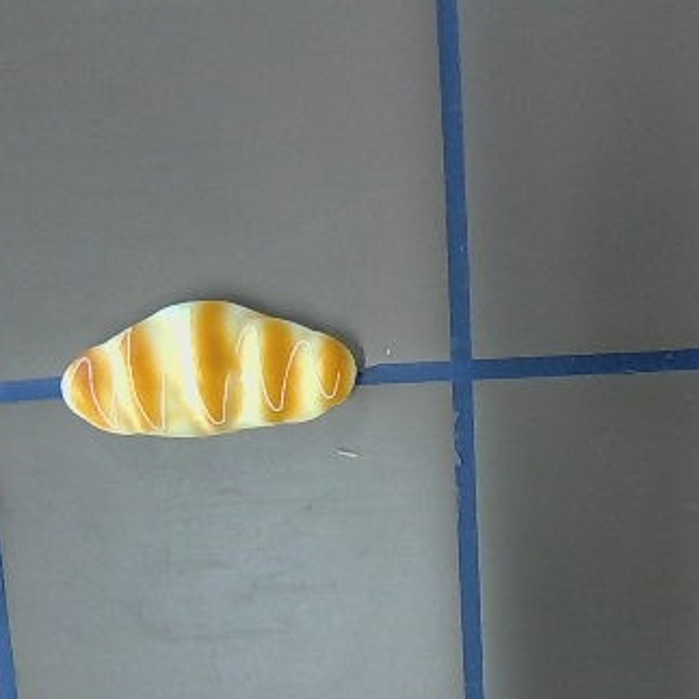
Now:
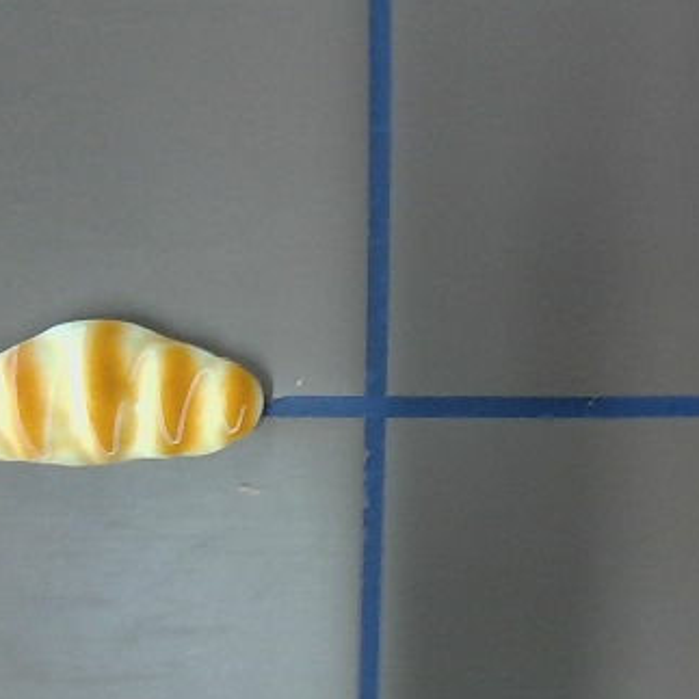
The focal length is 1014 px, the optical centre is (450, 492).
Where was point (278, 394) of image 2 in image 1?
[369, 363]
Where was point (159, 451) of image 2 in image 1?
[263, 419]
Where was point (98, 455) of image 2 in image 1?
[209, 425]
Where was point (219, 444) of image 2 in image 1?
[318, 411]
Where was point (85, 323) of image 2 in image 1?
[190, 304]
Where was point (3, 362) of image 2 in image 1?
[118, 344]
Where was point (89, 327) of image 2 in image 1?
[194, 308]
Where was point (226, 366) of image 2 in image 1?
[320, 338]
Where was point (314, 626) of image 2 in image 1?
[414, 580]
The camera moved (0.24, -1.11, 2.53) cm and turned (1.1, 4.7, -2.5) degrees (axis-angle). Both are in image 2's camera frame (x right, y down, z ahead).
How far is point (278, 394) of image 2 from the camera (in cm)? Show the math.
Match in image 1: (369, 363)
Lens distortion: small
Corrected for the turn = (369, 363) rotated by (-1.1, -4.7, 2.5) degrees = (290, 376)
Disparity in y = 376 - 394 = -18 px
Pixels from centre = 376 - 492 = -116 px
Depth = (focal length · move down - pixels from centre · move ahead) / disparity = (1014 · (-1.11) - (-116) · 2.53) / (-18) = (-1125.54 - (-293.48)) / (-18) = -832.06 / (-18) = 46.2 cm
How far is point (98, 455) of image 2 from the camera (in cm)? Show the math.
Match in image 1: (209, 425)
Lens distortion: small
Corrected for the turn = (209, 425) rotated by (-1.1, -4.7, 2.5) degrees = (122, 431)
Disparity in x = 122 - 98 = 24 px
Pixels from centre = 122 - 450 = -328 px
Depth = (focal length · move right - pixels from centre · move ahead) / disparity = (1014 · 0.24 - (-328) · 2.53) / 24 = (243.36 - (-829.84)) / 24 = 1073.2 / 24 = 44.7 cm
